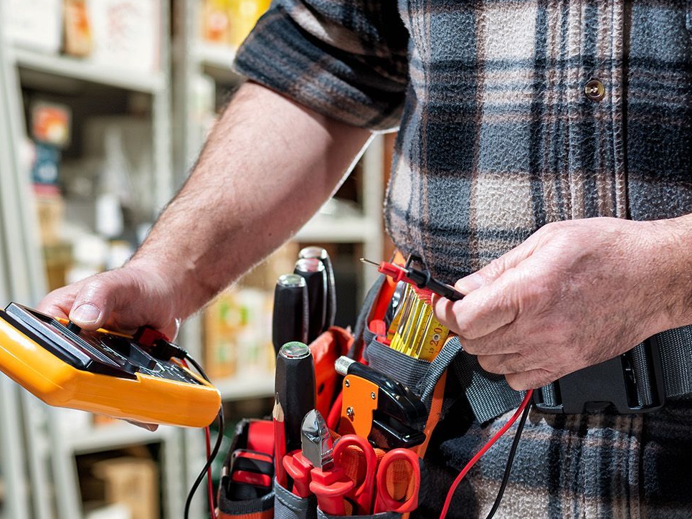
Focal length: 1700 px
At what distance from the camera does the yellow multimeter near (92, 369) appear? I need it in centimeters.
106.9
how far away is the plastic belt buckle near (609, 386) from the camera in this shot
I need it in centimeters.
111.1
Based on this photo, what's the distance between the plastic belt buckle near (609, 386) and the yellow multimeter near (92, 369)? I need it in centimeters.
33.9
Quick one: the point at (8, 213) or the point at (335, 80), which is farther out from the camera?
point at (8, 213)
